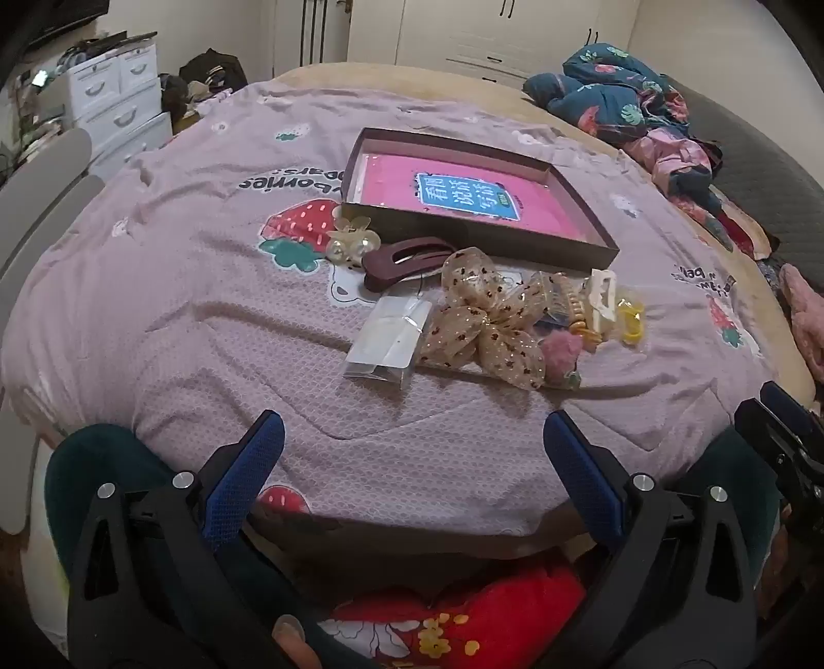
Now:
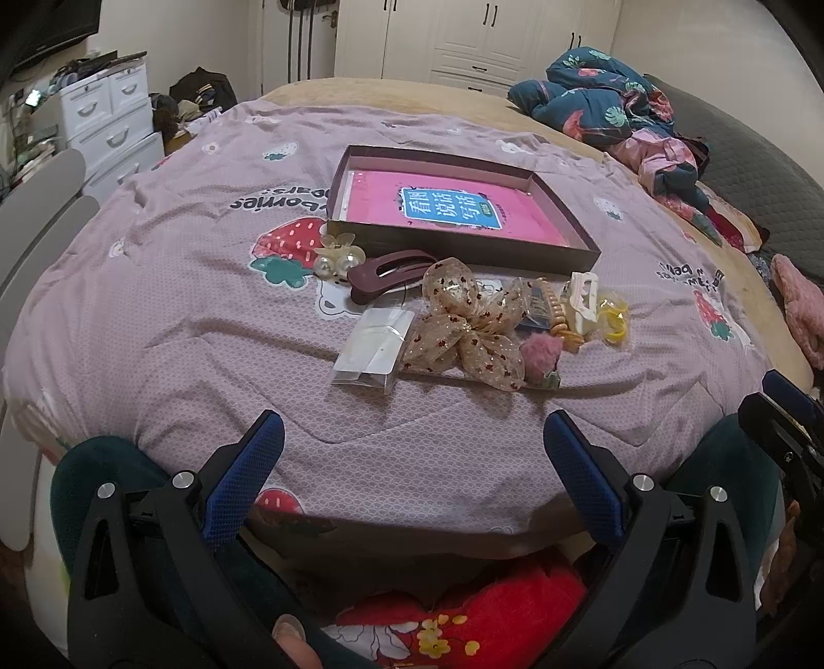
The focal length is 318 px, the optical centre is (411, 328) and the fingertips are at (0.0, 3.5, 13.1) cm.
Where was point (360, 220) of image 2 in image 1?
[375, 204]
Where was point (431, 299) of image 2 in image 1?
[450, 289]
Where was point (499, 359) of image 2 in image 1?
[519, 356]
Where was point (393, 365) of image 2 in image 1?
[410, 358]
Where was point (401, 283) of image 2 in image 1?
[417, 272]
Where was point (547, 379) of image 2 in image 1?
[567, 378]
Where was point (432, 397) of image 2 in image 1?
[448, 393]
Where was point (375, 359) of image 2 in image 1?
[391, 351]
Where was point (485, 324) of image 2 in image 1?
[505, 319]
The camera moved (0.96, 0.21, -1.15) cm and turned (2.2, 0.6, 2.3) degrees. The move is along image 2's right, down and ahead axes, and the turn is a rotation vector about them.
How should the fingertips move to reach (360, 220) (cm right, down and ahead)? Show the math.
In image 1: (375, 204)
Lens distortion: small
Corrected for the turn = (375, 204) rotated by (-2.2, -0.6, -2.3) degrees = (368, 219)
Parallax in x = 368 - 360 = 8 px, too small to triangulate
Estimated depth ≈ 33.6 cm
Right of the camera ≈ -5.6 cm
Down from the camera ≈ -12.0 cm
Offset = (right, down, depth) - fingertips = (-5.6, -12.0, 33.6) - (0.0, 3.5, 13.1) = (-5.6, -15.5, 20.5) cm
Between the fingers? no
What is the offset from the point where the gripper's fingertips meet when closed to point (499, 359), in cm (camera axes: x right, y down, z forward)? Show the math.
In image 1: (519, 356)
Lens distortion: too large to triangulate
Estimated depth ≈ 21.4 cm
Right of the camera ≈ 6.1 cm
Down from the camera ≈ 2.2 cm
Offset = (right, down, depth) - fingertips = (6.1, 2.2, 21.4) - (0.0, 3.5, 13.1) = (6.1, -1.3, 8.3) cm
Between the fingers? no
